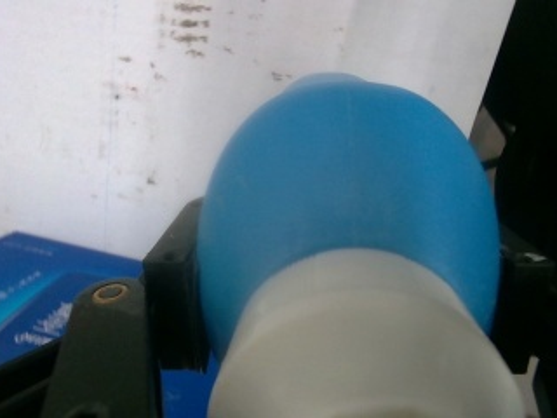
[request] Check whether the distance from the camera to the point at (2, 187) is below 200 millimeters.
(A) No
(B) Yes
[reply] A
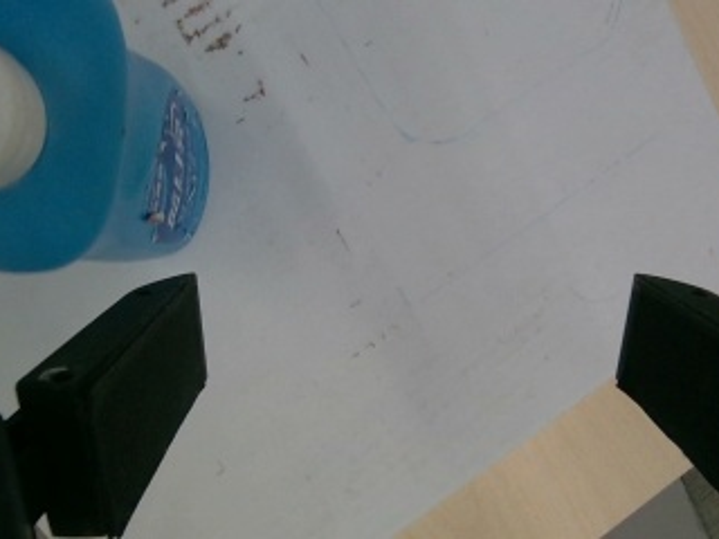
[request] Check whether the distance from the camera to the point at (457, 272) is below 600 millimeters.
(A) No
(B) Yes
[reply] B
